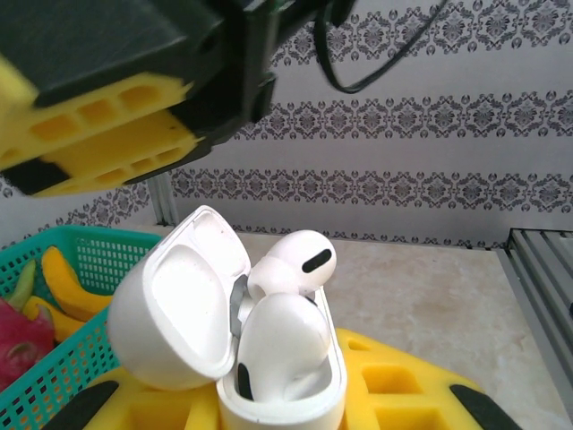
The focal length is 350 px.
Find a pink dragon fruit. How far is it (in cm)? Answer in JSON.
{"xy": [27, 340], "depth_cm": 35.1}
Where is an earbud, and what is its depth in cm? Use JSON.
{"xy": [285, 340], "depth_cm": 5.4}
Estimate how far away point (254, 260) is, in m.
0.618
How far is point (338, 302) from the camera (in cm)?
49.6
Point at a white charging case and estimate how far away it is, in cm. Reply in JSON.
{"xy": [180, 306], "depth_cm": 5.4}
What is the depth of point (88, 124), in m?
0.091
